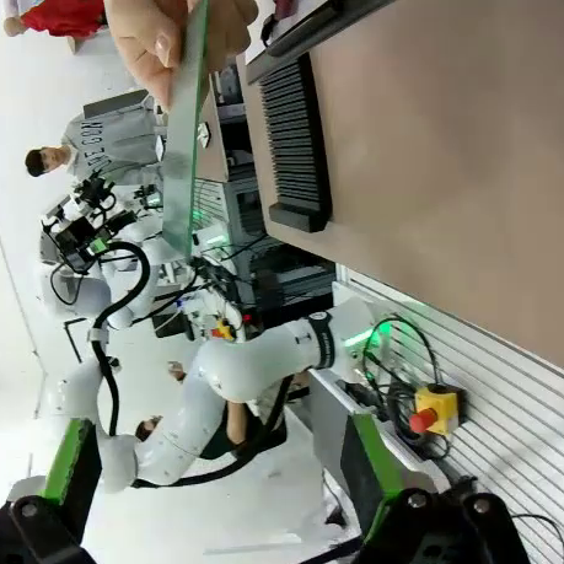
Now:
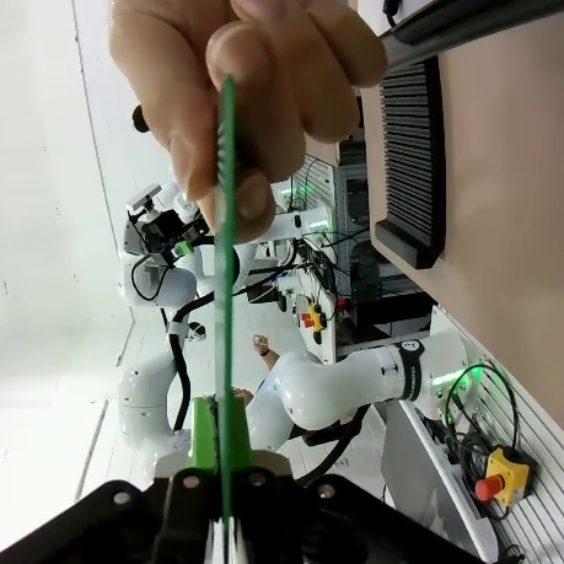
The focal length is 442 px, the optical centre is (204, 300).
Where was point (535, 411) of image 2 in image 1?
[449, 343]
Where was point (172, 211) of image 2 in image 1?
[83, 218]
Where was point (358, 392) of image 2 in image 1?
[278, 362]
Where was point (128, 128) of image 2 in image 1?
[21, 175]
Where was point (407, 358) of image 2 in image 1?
[317, 326]
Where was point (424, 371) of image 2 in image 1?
[335, 336]
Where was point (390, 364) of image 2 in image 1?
[302, 333]
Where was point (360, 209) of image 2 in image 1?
[253, 225]
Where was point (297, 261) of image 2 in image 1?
[199, 282]
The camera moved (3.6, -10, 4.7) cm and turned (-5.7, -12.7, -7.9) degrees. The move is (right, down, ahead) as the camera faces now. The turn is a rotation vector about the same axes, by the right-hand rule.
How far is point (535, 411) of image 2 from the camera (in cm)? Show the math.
In image 1: (449, 343)
Lens distortion: too large to triangulate
Estimated depth ≈ 56.3 cm
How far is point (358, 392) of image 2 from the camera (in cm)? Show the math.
In image 1: (278, 362)
Lens distortion: too large to triangulate
Estimated depth ≈ 81.2 cm
